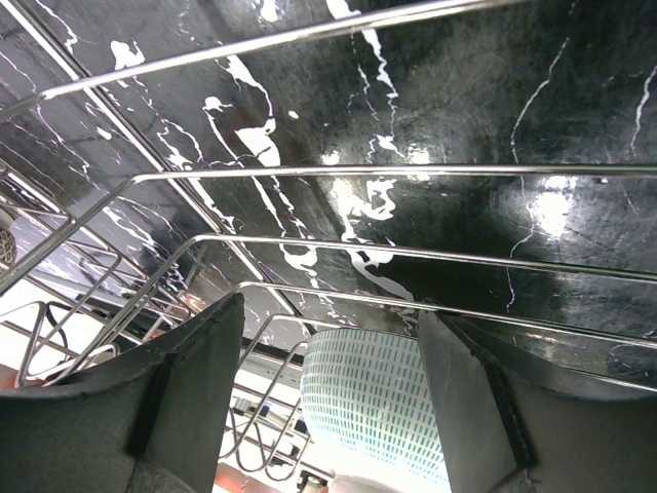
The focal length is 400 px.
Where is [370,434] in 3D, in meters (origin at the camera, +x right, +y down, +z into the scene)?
(0.014, 0.068, 0.149)

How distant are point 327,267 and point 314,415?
6.6 cm

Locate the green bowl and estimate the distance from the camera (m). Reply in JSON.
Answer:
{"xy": [364, 406], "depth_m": 0.148}

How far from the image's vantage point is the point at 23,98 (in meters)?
0.167

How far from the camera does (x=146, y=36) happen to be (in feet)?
0.369

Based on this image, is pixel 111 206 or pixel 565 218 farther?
pixel 111 206

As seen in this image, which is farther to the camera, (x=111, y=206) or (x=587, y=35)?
(x=111, y=206)

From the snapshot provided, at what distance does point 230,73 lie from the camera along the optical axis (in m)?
0.112

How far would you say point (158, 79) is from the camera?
0.414 ft

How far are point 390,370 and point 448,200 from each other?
0.066m

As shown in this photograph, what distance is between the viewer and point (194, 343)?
3.81 inches

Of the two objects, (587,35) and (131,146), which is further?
(131,146)

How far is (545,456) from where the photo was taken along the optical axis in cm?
6.1

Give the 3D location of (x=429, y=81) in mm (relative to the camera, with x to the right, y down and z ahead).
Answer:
(22, -39, 91)

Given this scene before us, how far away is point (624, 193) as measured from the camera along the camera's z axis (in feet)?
0.314

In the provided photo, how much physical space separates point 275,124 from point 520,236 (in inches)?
3.26

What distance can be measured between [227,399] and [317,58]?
0.103m

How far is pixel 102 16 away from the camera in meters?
0.113
